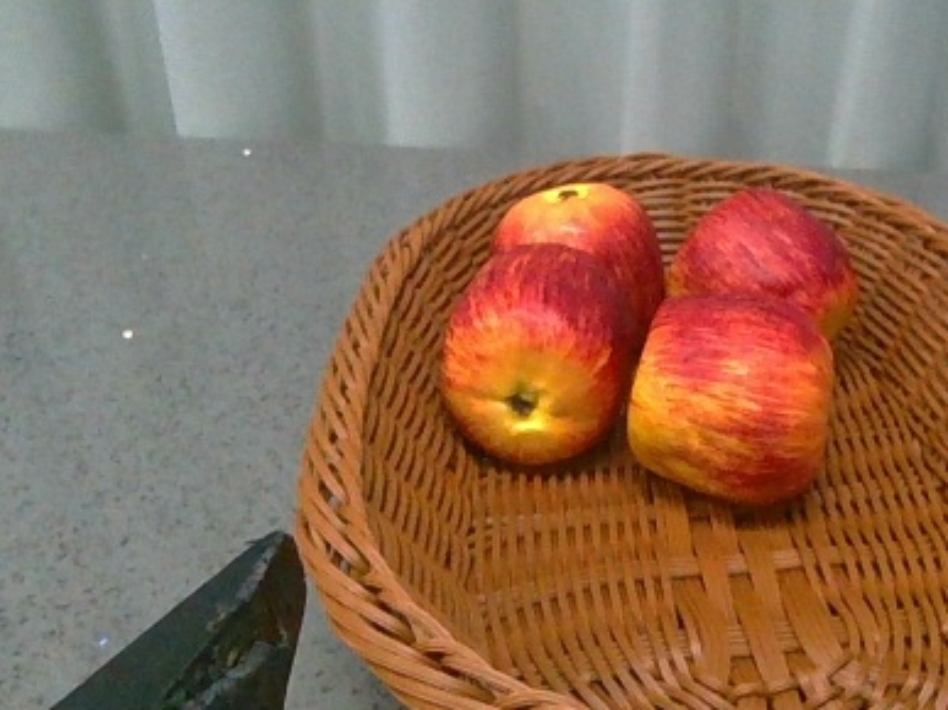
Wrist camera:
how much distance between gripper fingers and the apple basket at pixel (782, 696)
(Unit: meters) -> 0.175 meters
